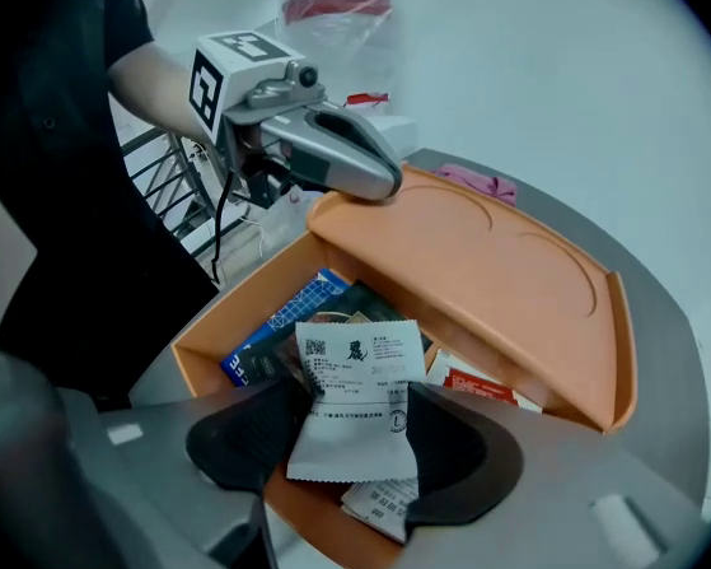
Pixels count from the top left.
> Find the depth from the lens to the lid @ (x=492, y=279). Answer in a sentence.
From the look of it, the lid @ (x=492, y=279) is 10.1 cm from the camera.
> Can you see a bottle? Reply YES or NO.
NO
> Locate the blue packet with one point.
(x=270, y=330)
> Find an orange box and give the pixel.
(x=200, y=349)
